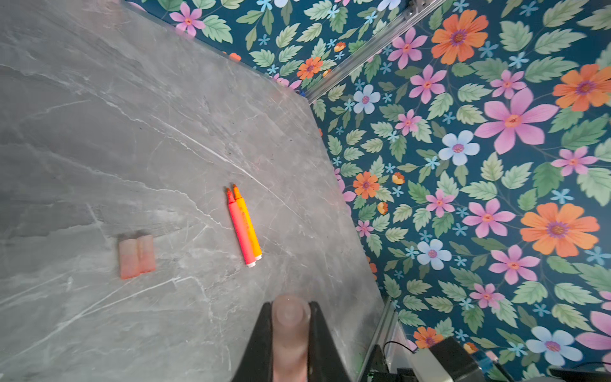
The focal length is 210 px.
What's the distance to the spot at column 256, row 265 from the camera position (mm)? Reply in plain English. The spot at column 256, row 265 has a depth from the camera of 352 mm.
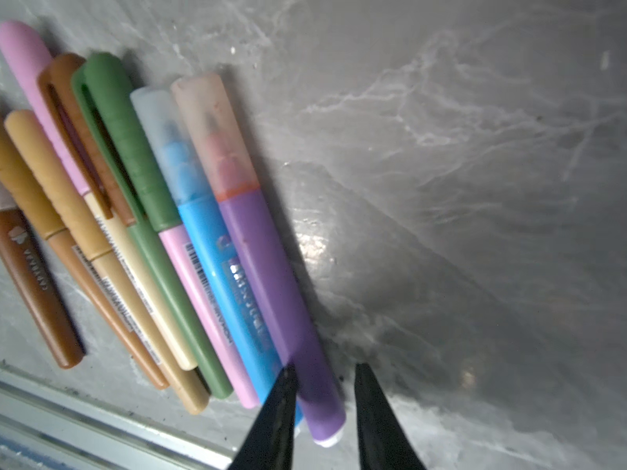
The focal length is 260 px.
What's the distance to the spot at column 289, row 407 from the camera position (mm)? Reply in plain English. The spot at column 289, row 407 has a depth from the camera of 80 mm.
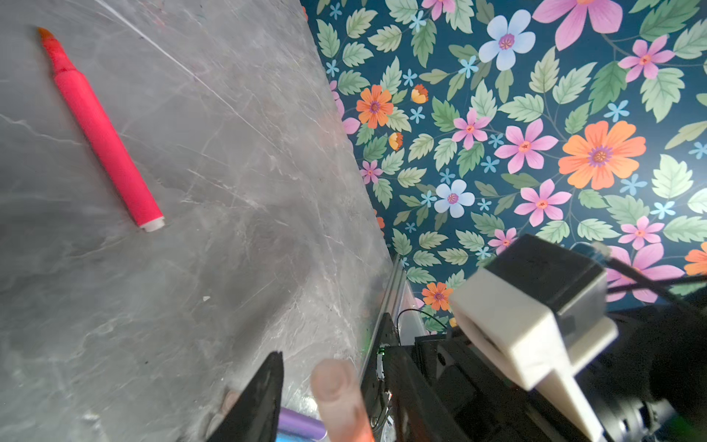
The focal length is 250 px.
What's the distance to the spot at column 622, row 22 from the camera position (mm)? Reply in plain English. The spot at column 622, row 22 has a depth from the camera of 407 mm.
